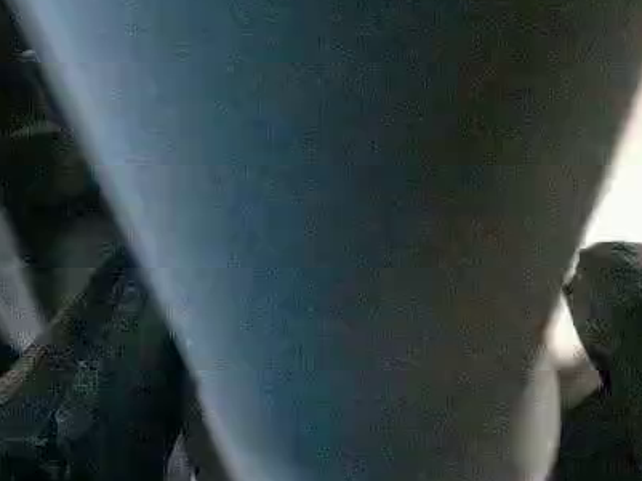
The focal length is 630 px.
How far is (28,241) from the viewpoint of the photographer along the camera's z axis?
0.603 ft

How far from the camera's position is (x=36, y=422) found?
0.063m

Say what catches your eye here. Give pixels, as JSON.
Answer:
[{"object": "upright leg", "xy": [325, 122]}]

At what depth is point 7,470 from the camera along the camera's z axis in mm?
60

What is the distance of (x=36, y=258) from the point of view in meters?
0.180

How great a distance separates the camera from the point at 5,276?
17.7cm

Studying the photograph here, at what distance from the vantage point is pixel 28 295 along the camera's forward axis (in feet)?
0.567
